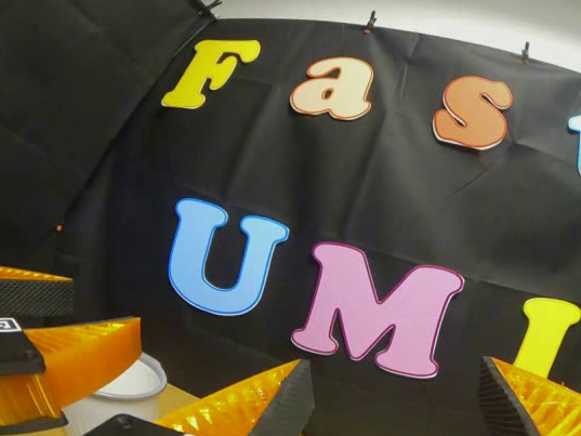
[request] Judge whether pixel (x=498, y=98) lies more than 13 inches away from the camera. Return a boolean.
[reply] True
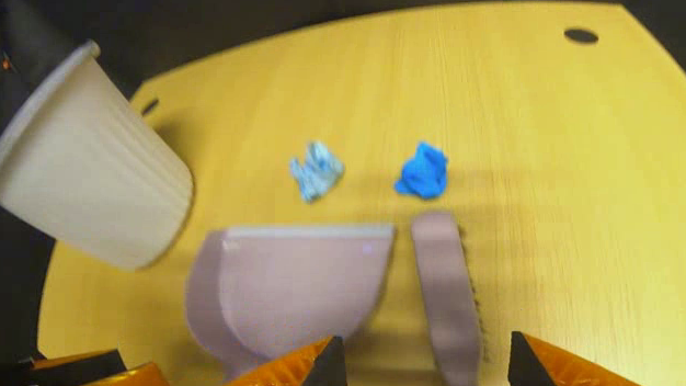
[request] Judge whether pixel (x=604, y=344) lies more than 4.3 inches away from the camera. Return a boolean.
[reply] True
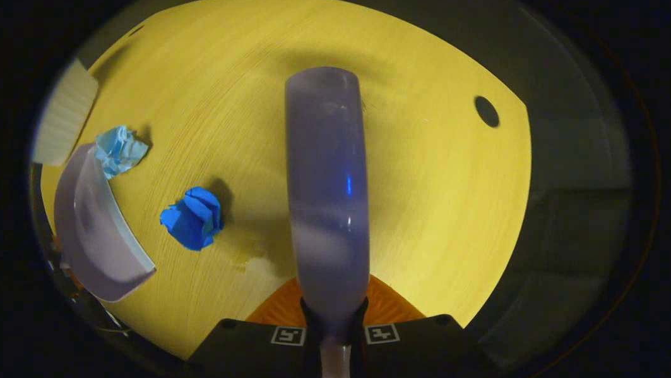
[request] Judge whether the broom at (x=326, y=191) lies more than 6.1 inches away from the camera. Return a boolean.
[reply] False
